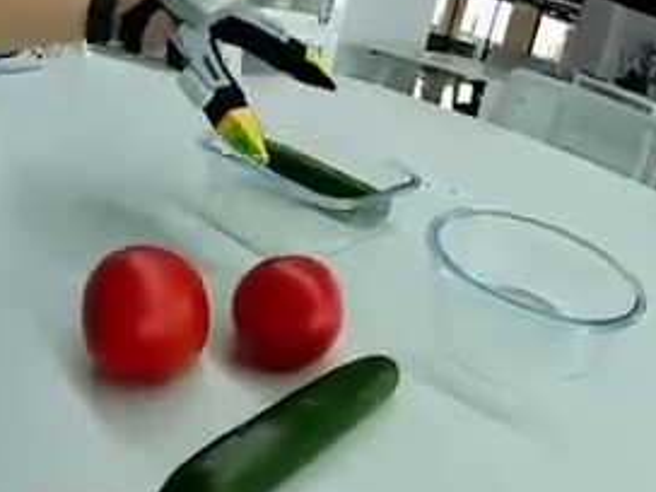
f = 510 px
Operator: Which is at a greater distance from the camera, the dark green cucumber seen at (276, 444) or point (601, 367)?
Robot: point (601, 367)
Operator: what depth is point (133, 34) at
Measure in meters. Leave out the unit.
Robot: 0.375
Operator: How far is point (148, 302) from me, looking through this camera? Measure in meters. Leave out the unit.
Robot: 0.247
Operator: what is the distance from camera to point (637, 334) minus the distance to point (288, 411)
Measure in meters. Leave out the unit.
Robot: 0.158
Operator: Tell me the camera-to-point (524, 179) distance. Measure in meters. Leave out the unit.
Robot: 0.762
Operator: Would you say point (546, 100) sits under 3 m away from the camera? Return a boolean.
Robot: True
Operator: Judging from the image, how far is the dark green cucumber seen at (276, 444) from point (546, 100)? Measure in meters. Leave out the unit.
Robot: 1.148
